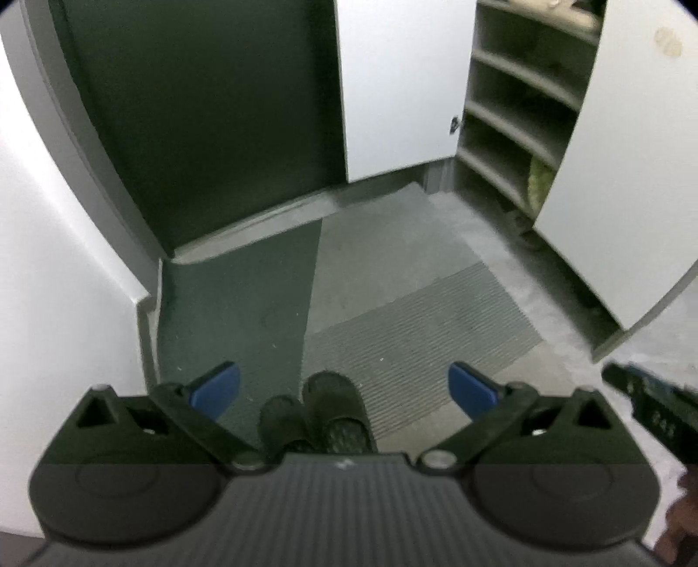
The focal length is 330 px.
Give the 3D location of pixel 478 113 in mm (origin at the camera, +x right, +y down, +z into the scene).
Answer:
(377, -512, 784)

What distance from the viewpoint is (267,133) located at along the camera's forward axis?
84.7cm

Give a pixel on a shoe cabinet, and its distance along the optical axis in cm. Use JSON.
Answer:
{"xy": [514, 109], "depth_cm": 76.9}

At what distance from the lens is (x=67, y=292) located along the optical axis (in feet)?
1.585

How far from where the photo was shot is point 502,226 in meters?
0.993

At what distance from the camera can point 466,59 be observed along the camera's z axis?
2.244 feet

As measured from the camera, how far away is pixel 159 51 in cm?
52.4

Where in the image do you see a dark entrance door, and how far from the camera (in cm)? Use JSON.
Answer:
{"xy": [196, 121], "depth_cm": 72.0}

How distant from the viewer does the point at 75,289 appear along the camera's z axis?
51.9 centimetres

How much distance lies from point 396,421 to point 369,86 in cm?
79.4

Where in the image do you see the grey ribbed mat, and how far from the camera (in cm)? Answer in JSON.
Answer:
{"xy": [415, 322], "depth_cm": 81.4}

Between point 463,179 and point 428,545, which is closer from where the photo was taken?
point 428,545

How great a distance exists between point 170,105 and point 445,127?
77.2 centimetres

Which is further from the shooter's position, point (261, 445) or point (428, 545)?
point (261, 445)

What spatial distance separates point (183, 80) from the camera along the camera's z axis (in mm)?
615

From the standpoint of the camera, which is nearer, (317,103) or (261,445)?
(261,445)

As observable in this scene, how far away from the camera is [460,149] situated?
3.069ft

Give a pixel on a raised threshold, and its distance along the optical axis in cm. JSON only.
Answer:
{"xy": [244, 230], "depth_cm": 99.9}

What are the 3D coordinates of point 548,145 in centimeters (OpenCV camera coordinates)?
(52.0, -37.8, 66.7)

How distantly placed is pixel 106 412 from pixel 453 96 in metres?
0.989

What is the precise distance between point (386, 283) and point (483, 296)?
0.896 feet
